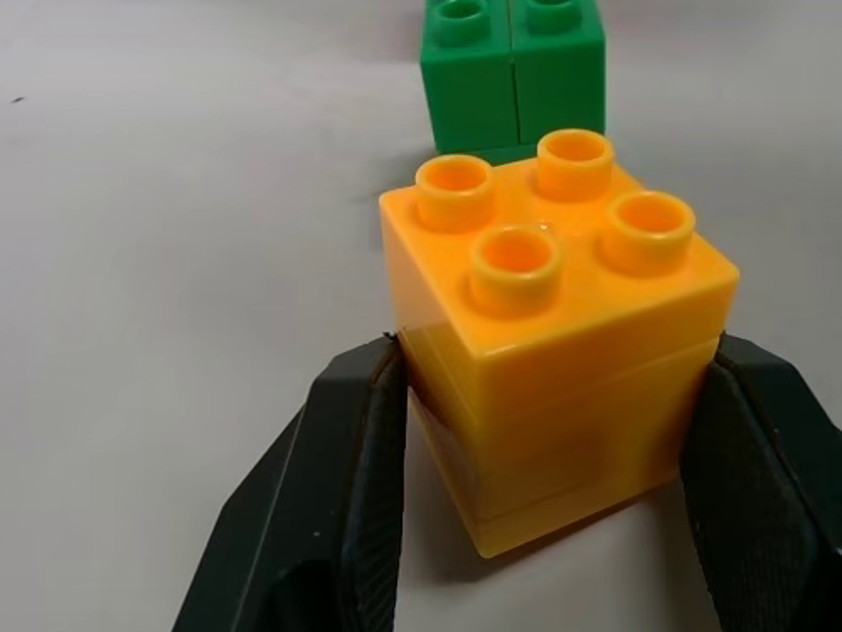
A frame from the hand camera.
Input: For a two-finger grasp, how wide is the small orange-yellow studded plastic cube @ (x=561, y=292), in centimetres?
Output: 4.4cm.
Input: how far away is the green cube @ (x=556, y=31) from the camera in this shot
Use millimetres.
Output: 122mm.
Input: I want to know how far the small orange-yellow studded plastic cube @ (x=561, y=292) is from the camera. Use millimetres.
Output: 74mm.
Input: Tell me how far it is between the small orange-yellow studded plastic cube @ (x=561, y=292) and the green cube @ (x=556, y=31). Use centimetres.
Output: 7.0cm.
